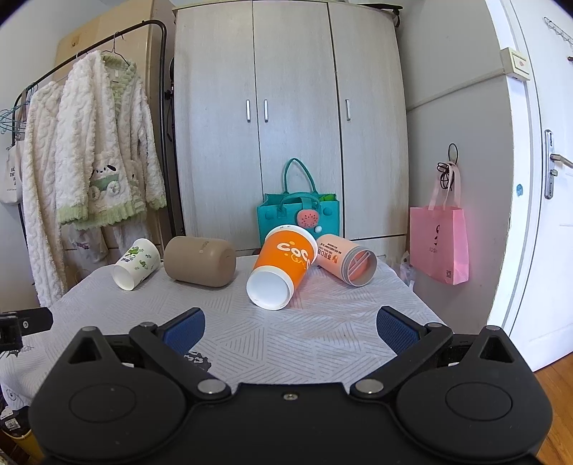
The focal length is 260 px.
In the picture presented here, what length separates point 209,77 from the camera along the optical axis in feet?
2.97

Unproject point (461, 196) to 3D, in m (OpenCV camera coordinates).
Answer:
(0.617, -0.192, 0.795)

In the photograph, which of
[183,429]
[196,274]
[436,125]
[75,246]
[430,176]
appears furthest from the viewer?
[75,246]

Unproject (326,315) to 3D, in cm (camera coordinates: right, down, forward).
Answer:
(4.6, 8.1, 32.1)

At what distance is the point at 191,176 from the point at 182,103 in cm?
32.2

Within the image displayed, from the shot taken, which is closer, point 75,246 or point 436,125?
point 436,125

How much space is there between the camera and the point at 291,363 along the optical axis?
242mm

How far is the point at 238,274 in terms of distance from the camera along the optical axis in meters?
0.45

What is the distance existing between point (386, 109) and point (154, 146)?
3.359 feet

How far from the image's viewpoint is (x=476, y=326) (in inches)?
28.73

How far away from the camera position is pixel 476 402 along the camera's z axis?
0.138ft

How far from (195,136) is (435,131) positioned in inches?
39.23

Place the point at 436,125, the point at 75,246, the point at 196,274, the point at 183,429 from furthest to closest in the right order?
the point at 75,246, the point at 436,125, the point at 196,274, the point at 183,429

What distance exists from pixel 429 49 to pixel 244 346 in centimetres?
124.6

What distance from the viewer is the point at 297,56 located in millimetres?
927

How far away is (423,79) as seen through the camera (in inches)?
35.02

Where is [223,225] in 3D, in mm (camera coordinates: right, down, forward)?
(-276, -104, 1103)

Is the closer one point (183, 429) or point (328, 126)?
point (183, 429)

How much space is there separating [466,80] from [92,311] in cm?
117.7

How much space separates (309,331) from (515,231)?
719 mm

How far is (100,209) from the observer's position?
69.1 centimetres

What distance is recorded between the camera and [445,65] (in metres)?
0.71
